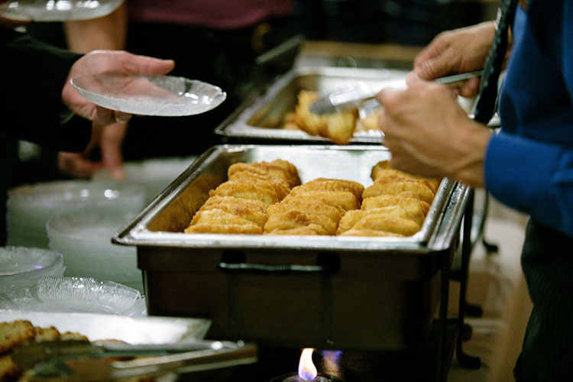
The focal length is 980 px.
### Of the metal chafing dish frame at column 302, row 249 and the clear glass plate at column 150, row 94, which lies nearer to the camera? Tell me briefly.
The nearer one is the metal chafing dish frame.

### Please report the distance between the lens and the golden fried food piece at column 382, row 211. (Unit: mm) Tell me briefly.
1090 mm from the camera.

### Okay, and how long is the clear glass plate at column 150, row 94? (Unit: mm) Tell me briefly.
191 mm end to end.

